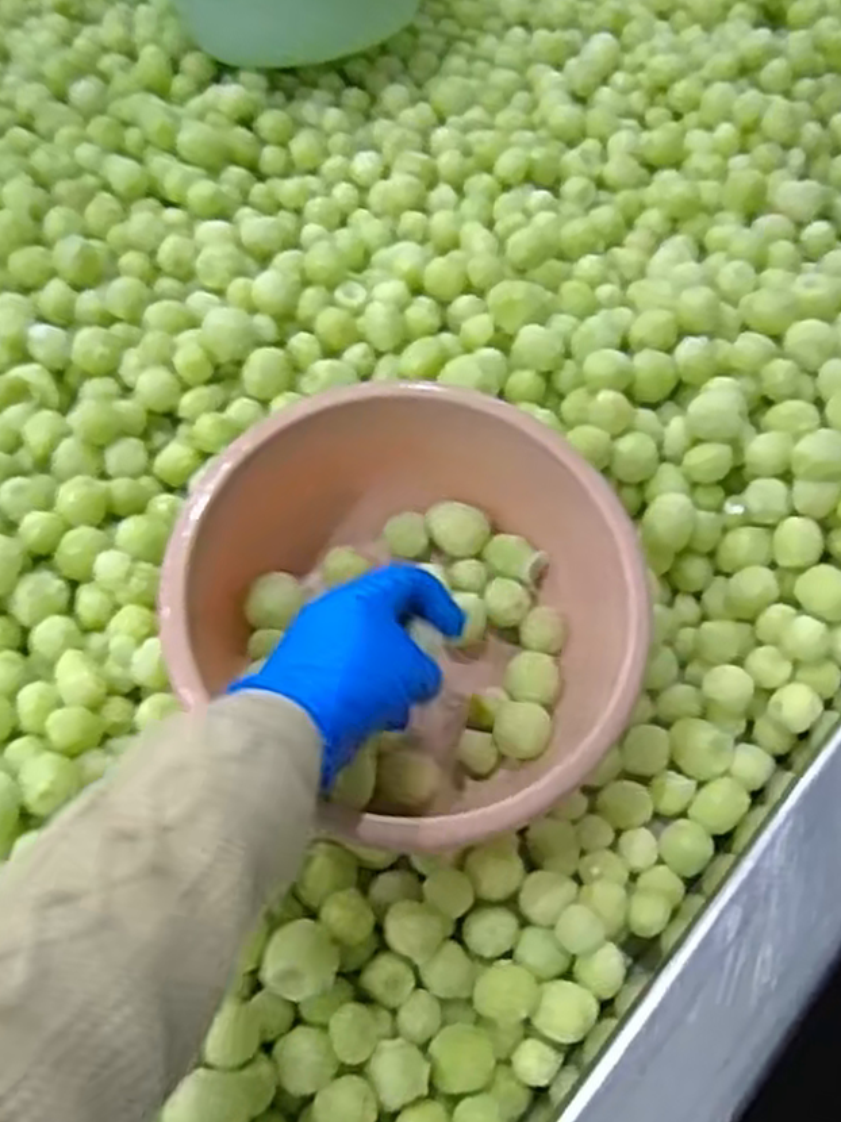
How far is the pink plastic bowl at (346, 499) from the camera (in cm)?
54.6
